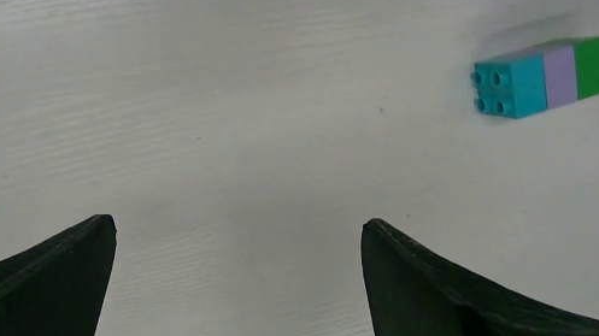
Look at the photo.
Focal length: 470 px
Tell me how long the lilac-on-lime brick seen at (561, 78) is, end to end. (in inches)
Around 1.2 inches, longest side.

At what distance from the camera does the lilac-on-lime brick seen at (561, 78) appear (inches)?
Maybe 10.0 inches.

